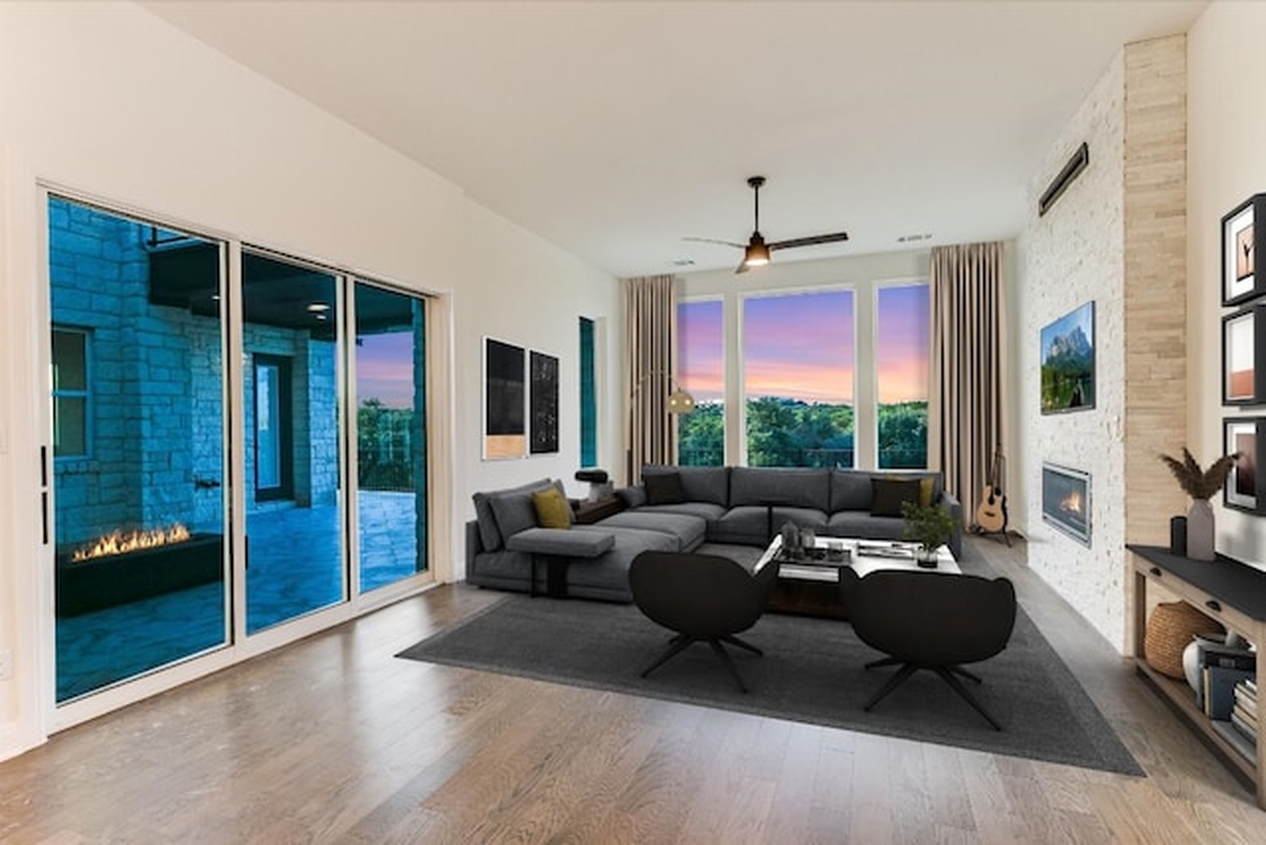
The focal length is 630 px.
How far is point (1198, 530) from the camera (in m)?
3.029
